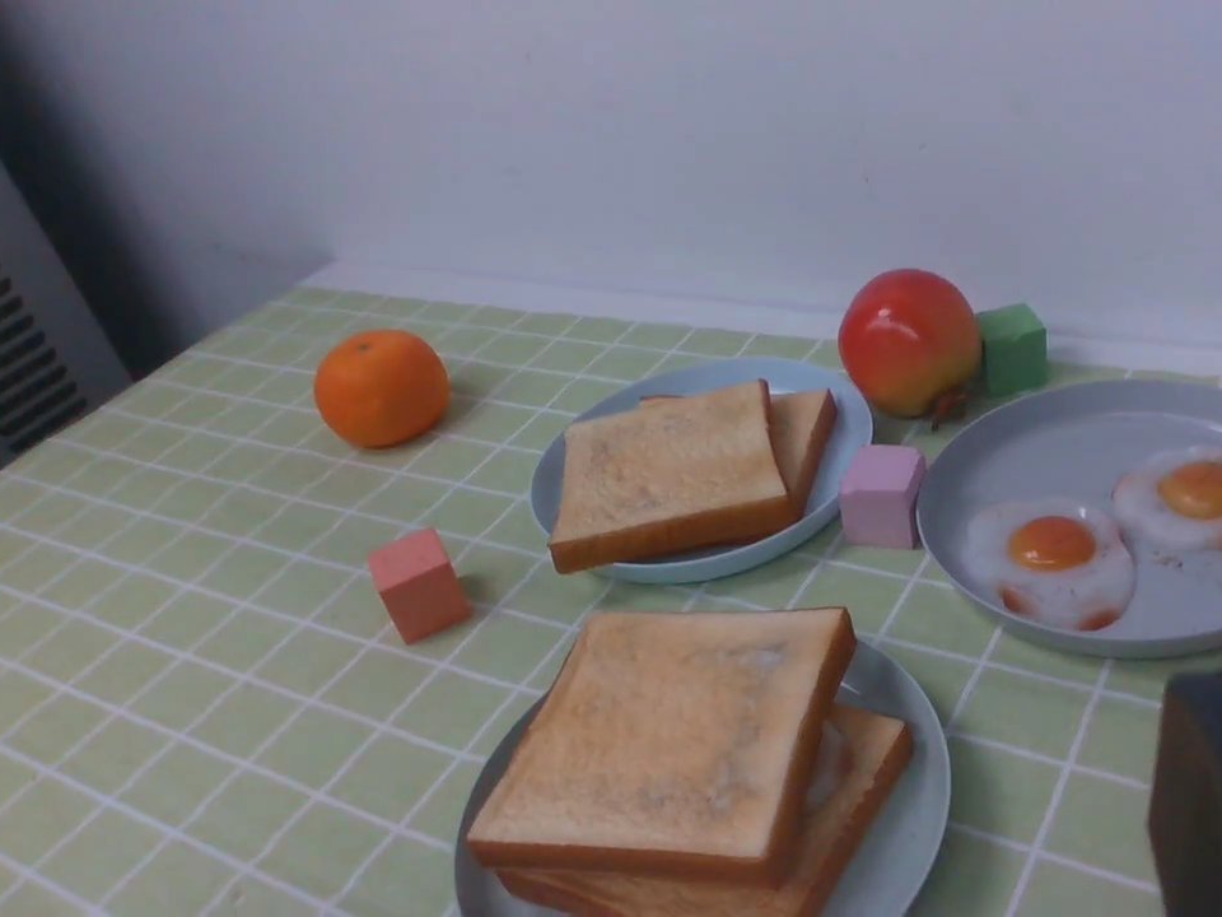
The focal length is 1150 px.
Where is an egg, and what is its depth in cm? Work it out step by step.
Location: (1046, 558)
Edge pixels: (965, 536), (1135, 583)
Size in the image = sqrt((1135 - 965)**2 + (583 - 536)**2) = 176 px
Actual size ~ 7.8 cm
Depth = focal length * actual size / size in the image = 1150 * 7.8 / 176 = 51.0 cm
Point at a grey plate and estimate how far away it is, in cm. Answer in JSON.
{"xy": [1053, 447], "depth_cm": 58.4}
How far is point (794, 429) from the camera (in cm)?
61.3
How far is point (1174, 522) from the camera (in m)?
0.517
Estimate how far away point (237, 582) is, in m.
0.631
